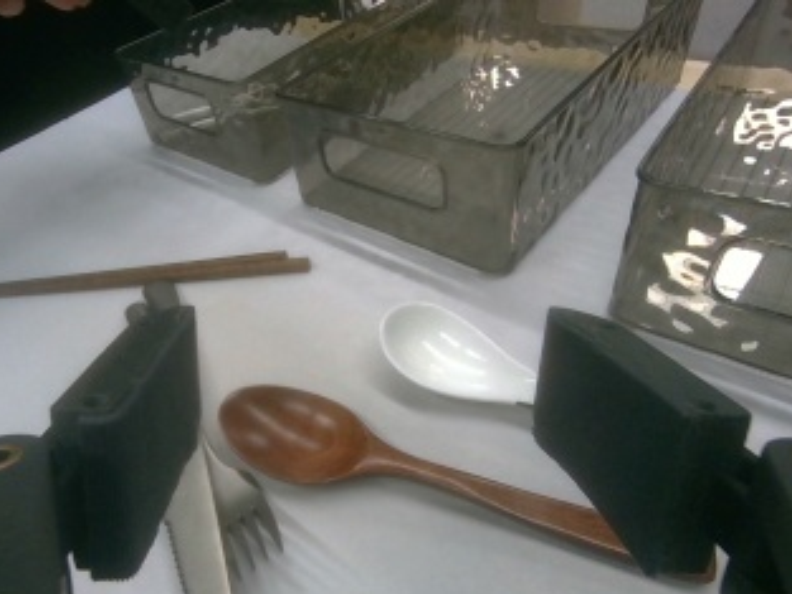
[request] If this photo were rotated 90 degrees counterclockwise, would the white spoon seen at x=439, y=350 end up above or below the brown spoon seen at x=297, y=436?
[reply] above
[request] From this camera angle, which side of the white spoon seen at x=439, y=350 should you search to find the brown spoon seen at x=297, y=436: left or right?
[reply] left
